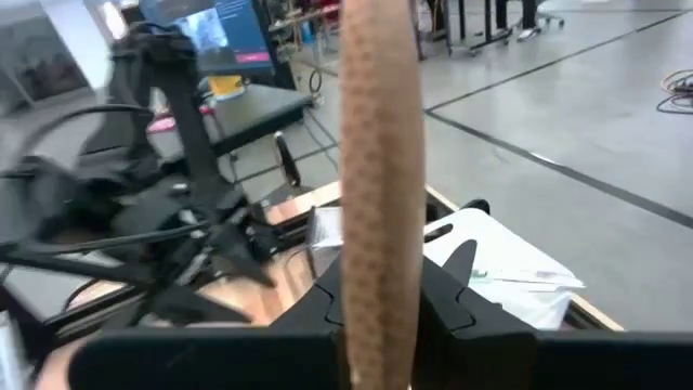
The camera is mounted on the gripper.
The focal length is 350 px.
z offset the point at [569, 177] from the point at [600, 213]: 31 cm
z offset the point at [567, 176] from the point at [42, 287]: 151 cm
z offset the point at [221, 125] from the point at [99, 289]: 30 cm
distance camera to the point at [30, 78]: 468 cm
straight-line distance the point at [221, 125] to the point at [30, 78]: 552 cm
